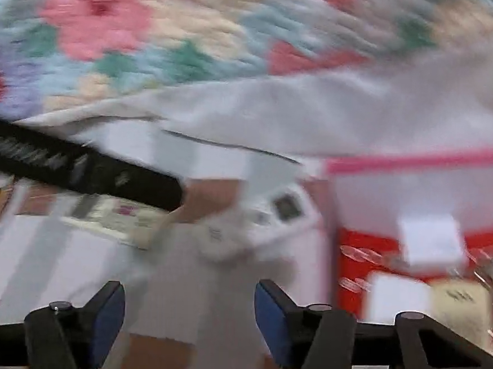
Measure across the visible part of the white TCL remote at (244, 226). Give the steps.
Real span ~ 12.7 cm
Opposite edges: (198, 245), (311, 200)
Span in the image = sqrt((311 - 198)**2 + (245 - 200)**2) = 122 px
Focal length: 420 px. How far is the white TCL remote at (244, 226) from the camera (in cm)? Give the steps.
Depth = focal length * real span / span in the image = 420 * 12.7 / 122 = 43.7 cm
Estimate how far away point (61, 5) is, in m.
0.489
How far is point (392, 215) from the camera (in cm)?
35.2
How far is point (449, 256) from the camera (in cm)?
31.2
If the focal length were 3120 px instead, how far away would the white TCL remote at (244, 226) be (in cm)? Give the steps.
Depth = focal length * real span / span in the image = 3120 * 12.7 / 122 = 324.8 cm
